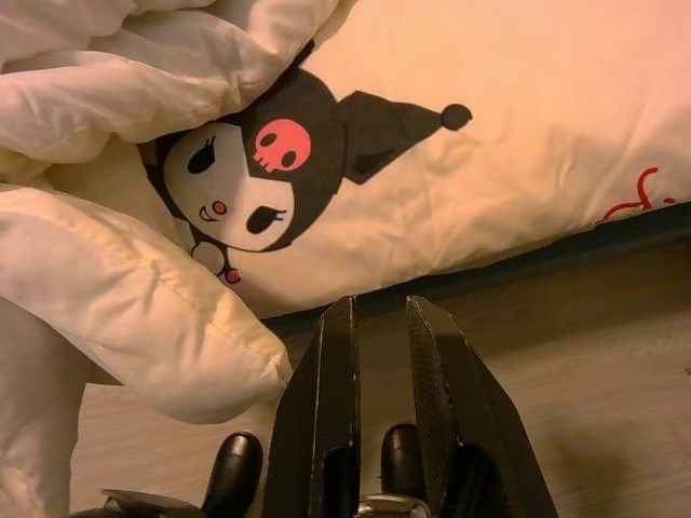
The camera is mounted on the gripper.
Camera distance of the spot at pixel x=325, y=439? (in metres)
0.07 m
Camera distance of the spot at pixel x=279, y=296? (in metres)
0.32 m
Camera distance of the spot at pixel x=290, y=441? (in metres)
0.07 m
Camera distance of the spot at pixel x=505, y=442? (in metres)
0.07 m
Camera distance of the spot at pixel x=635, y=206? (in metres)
0.29 m
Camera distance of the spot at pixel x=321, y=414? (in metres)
0.07 m
